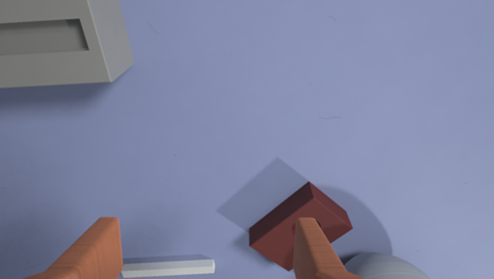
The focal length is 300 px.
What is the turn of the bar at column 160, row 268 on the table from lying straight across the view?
Roughly 5 degrees
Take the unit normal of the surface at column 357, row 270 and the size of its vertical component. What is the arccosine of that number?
Roughly 71 degrees
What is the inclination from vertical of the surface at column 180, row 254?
Roughly 90 degrees
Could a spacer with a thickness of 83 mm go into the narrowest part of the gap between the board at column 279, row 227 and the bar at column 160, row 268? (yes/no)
No
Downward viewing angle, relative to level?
Roughly 61 degrees
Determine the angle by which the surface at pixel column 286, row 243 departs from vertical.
Roughly 90 degrees
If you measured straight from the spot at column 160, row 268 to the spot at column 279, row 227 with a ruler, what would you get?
Roughly 109 mm
